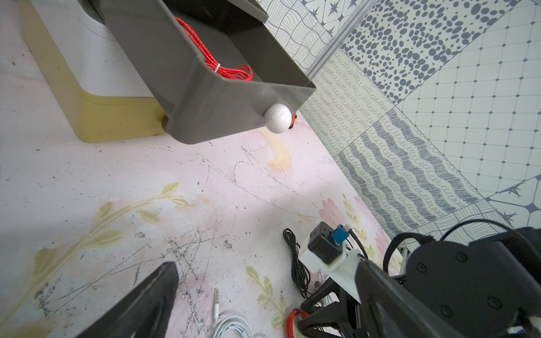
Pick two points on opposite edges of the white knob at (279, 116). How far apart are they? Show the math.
True span ≈ 2.8 cm
Endpoints: (267, 128), (288, 108)
Apparent span = √((288 − 267)² + (128 − 108)²) = 29 px
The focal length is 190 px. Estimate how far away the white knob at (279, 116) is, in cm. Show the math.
Distance = focal length × true span / apparent span = 190 × 2.8 / 29 = 18.3 cm
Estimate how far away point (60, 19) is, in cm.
18.1
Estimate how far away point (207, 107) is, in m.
0.122
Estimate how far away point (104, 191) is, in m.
0.219
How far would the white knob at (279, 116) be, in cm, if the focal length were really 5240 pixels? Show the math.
Distance = focal length × true span / apparent span = 5240 × 2.8 / 29 = 505.9 cm
